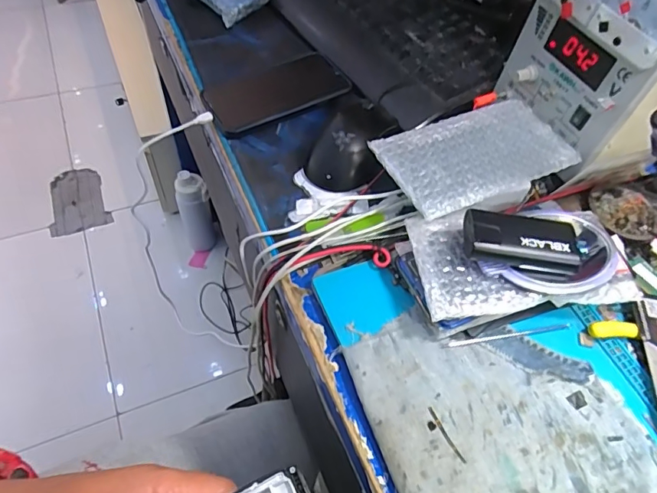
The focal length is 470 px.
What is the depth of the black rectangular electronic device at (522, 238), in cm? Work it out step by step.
Opposite edges: (463, 234), (580, 251)
Actual size parallel to the image plane ~ 9.4 cm
Apparent size = sqrt((580 - 463)**2 + (251 - 234)**2) = 118 px
Distance = focal length * actual size / apparent size = 470 * 9.4 / 118 = 37.4 cm
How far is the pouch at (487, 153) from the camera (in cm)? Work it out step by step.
Opposite edges: (369, 143), (580, 159)
Actual size parallel to the image plane ~ 19.3 cm
Apparent size = sqrt((580 - 369)**2 + (159 - 143)**2) = 212 px
Distance = focal length * actual size / apparent size = 470 * 19.3 / 212 = 42.8 cm
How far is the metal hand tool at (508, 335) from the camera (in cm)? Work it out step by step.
Opposite edges: (447, 345), (569, 326)
Actual size parallel to the image plane ~ 9.9 cm
Apparent size = sqrt((569 - 447)**2 + (345 - 326)**2) = 123 px
Distance = focal length * actual size / apparent size = 470 * 9.9 / 123 = 37.8 cm
